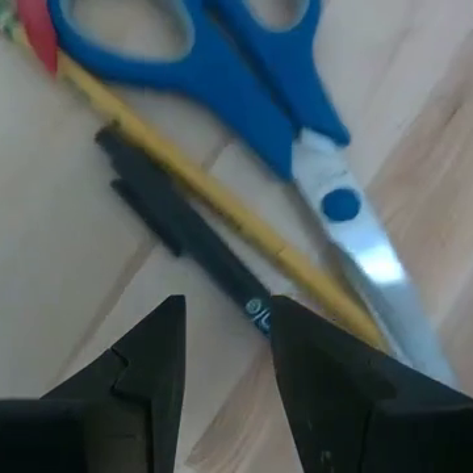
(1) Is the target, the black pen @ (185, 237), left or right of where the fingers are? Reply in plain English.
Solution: Left.
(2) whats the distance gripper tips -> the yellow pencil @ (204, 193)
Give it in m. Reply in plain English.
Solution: It measures 0.037 metres.
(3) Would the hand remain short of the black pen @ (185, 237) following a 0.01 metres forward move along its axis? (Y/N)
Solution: Y
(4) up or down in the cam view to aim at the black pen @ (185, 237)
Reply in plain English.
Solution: Up, toward the black pen @ (185, 237).
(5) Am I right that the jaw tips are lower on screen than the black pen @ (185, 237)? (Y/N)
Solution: Y.
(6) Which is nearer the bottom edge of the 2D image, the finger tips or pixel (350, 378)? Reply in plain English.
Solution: Pixel (350, 378) is nearer the bottom of the 2D image than the finger tips.
